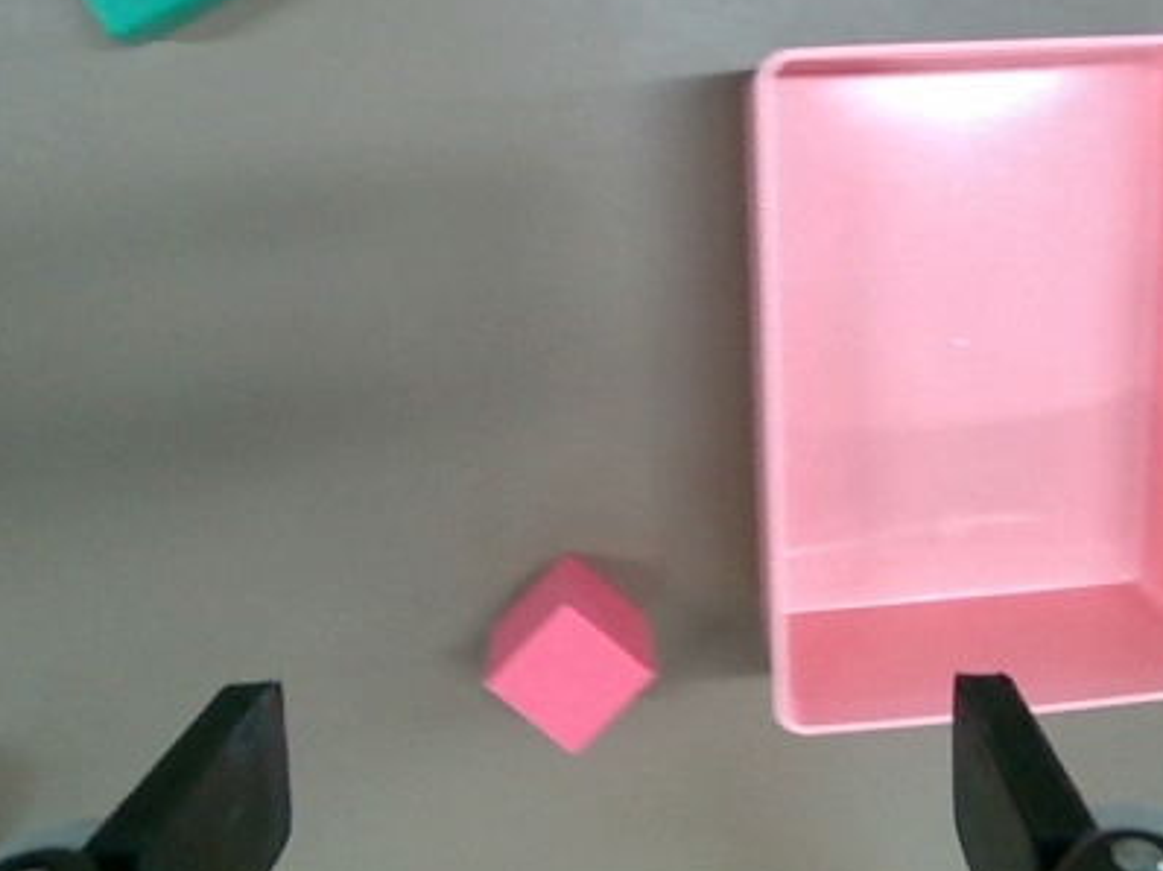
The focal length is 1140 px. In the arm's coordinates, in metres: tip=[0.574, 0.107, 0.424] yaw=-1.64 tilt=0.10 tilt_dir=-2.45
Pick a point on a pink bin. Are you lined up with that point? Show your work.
Pink bin: pixel (767, 396)
Spot straight below the gripper: (609, 246)
Error right in the image ≈ 0.071 m
Error up in the image ≈ -0.061 m
Image right, in the arm's axes = (cos(yaw), sin(yaw)) = (cos(-1.64), sin(-1.64)) = (-0.069, -0.998)
Image up, in the arm's axes = (-sin(yaw), cos(yaw)) = (0.998, -0.069)
Move = error right · image right + error up · image up = 0.071 · (-0.069, -0.998) + (-0.061) · (0.998, -0.069) = (-0.066, -0.067) m
Goal = tip + move = (0.574, 0.107) + (-0.066, -0.067) = (0.508, 0.040) m
Distance to move = √((-0.066)² + (-0.067)²) = 0.094 m
Lined up (within 0.02 m)? 0.094 ≥ 0.02, so no
